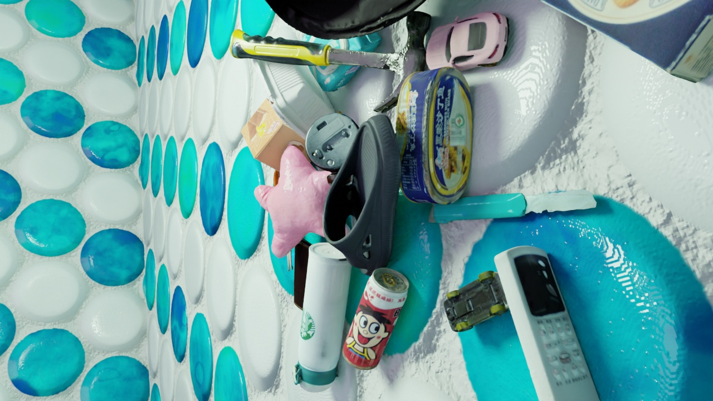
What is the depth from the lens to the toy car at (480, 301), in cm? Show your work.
Edge pixels: (446, 315), (502, 289)
Actual size across the line of sight ≈ 6.3 cm
Size in the image = √((502 − 446)² + (315 − 289)²) = 62 px
Focal length ≈ 510 px
Depth = focal length × actual size / size in the image = 510 × 6.3 / 62 = 51.8 cm
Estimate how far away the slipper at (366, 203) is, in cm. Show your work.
Edge pixels: (382, 113), (363, 272)
Actual size across the line of sight ≈ 19.7 cm
Size in the image = √((382 − 363)² + (272 − 113)²) = 160 px
Depth = focal length × actual size / size in the image = 510 × 19.7 / 160 = 62.8 cm
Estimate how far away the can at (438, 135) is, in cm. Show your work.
Edge pixels: (434, 69), (434, 204)
Actual size across the line of sight ≈ 14.8 cm
Size in the image = 204 − 69 = 135 px
Depth = focal length × actual size / size in the image = 510 × 14.8 / 135 = 55.9 cm
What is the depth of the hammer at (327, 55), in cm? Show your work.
Edge pixels: (229, 49), (429, 28)
Actual size across the line of sight ≈ 27.8 cm
Size in the image = √((429 − 229)² + (49 − 28)²) = 201 px
Depth = focal length × actual size / size in the image = 510 × 27.8 / 201 = 70.5 cm
